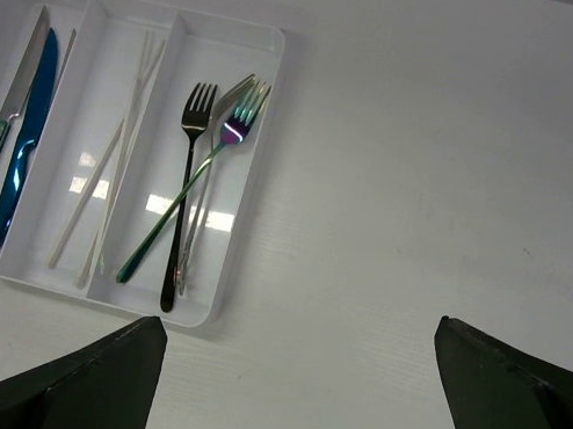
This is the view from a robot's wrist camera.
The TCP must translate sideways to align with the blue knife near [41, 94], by 23.8 cm left.
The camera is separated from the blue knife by 41.8 cm.
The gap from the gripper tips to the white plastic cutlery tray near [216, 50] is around 35.7 cm.
